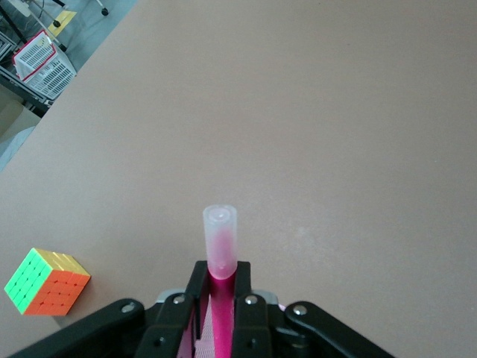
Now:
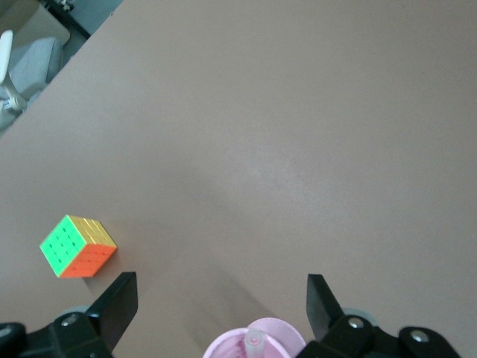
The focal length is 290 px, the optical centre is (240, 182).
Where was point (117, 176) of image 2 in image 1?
[87, 207]
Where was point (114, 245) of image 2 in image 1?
[87, 274]
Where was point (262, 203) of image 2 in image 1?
[229, 191]
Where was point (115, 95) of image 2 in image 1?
[82, 138]
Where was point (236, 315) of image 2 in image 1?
hidden
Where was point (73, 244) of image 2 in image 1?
[38, 274]
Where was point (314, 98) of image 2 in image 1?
[259, 91]
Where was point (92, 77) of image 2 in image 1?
[60, 129]
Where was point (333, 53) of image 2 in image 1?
[269, 53]
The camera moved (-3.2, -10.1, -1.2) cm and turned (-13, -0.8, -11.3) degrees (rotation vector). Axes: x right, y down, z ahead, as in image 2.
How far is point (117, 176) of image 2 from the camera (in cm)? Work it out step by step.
Match in image 1: (87, 207)
Lens distortion: small
Without the rotation = (87, 207) rotated by (13, 0.8, 11.3) degrees = (94, 111)
Parallax in y = 111 - 176 = -65 px
Pixels from centre = 111 - 182 = -71 px
Depth = (focal length * move down - pixels from centre * move ahead) / parallax = (290 * (-10.1) - (-71) * (-1.2)) / (-65) = (-2929 - 85.2) / (-65) = -3014.2 / (-65) = 46.4 cm
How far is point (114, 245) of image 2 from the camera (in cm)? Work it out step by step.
Match in image 1: (87, 274)
Lens distortion: small
Without the rotation = (87, 274) rotated by (13, 0.8, 11.3) degrees = (89, 176)
Parallax in y = 176 - 245 = -69 px
Pixels from centre = 176 - 182 = -6 px
Depth = (focal length * move down - pixels from centre * move ahead) / parallax = (290 * (-10.1) - (-6) * (-1.2)) / (-69) = (-2929 - 7.2) / (-69) = -2936.2 / (-69) = 42.6 cm
